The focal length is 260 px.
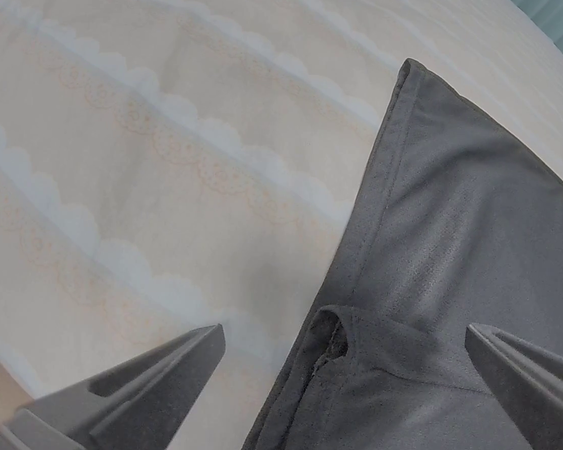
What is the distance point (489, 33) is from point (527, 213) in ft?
1.238

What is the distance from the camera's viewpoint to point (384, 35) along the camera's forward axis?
0.198 metres

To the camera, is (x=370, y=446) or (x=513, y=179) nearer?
(x=370, y=446)

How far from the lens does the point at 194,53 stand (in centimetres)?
14.8

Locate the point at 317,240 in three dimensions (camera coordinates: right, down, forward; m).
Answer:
(0.018, 0.008, 0.132)

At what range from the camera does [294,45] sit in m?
0.168

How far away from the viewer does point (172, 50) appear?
0.145 meters

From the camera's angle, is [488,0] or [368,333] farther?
[488,0]

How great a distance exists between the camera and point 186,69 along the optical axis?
5.67 inches

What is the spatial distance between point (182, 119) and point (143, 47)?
6.6 centimetres

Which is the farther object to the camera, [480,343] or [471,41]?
[471,41]

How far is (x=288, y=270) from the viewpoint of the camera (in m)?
0.125

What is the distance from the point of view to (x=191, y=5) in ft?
0.526

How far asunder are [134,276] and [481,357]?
0.140 meters

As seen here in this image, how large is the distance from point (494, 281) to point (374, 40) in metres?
0.222

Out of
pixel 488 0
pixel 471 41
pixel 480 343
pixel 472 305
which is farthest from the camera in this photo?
pixel 488 0

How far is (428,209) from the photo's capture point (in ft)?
0.470

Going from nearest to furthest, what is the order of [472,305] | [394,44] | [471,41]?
1. [472,305]
2. [394,44]
3. [471,41]

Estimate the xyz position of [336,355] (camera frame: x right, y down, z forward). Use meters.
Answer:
(0.023, 0.060, 0.112)

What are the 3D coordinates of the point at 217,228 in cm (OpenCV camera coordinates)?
(-3.0, 0.2, 12.5)

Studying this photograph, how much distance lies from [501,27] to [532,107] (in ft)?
0.903

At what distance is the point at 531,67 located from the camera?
11.86 inches

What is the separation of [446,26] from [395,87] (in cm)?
20.9
